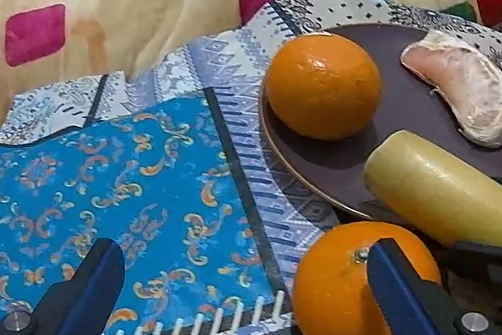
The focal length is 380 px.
In camera directions, the big round orange at 323,83 must be moved to the blue-patterned cloth at 153,181 by 3.8 inches left, 2.1 inches down and 1.2 inches forward.
To get to the spot where the blue-patterned cloth at 153,181 is, the dark brown round plate at 330,167 should go, by the camera's axes, 4.1 inches left, 0.4 inches down and 0.5 inches forward.
